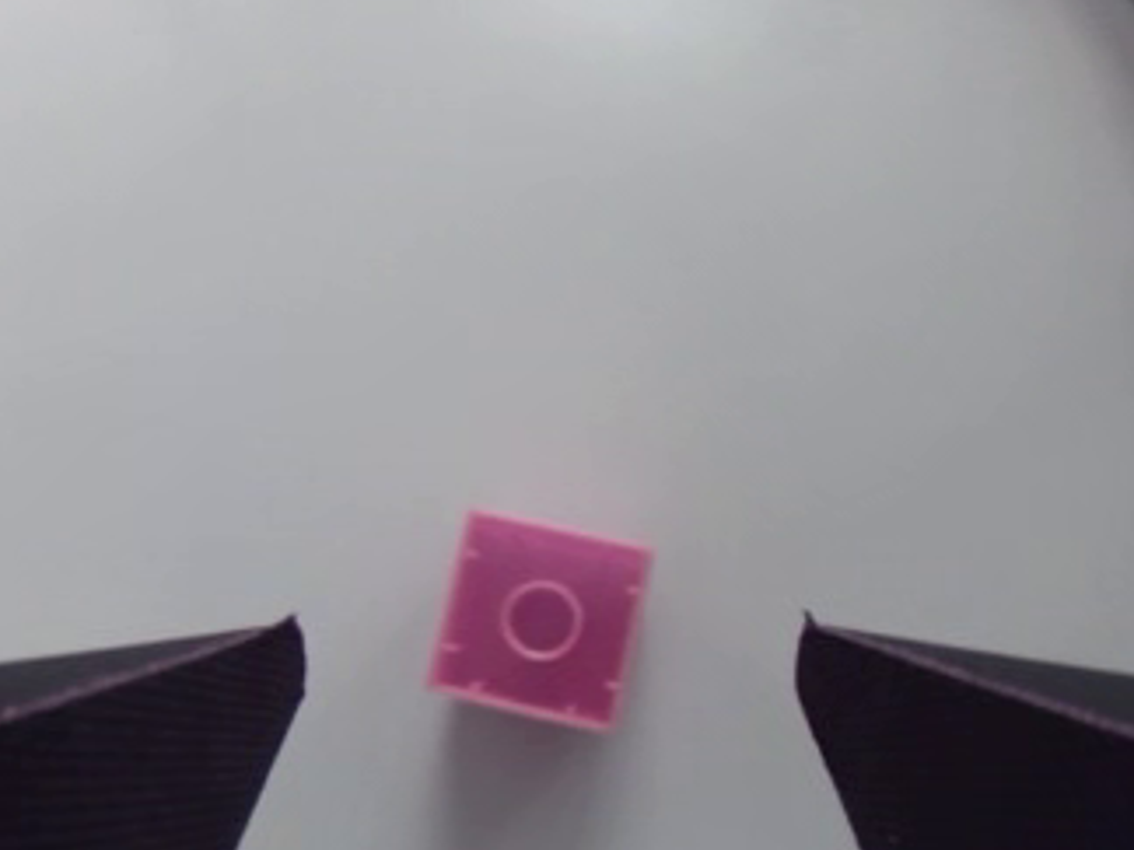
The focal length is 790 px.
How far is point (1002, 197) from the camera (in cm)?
16.8
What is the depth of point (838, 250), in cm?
16.6
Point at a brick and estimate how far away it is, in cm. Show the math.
Position in the image: (544, 610)
Endpoints: (448, 597), (632, 643)
Span in the image = √((632 - 448)² + (643 - 597)²) = 190 px
True span ≈ 3.1 cm
Depth = focal length · true span / span in the image = 790 · 3.1 / 190 = 12.9 cm
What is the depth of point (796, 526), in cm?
15.1
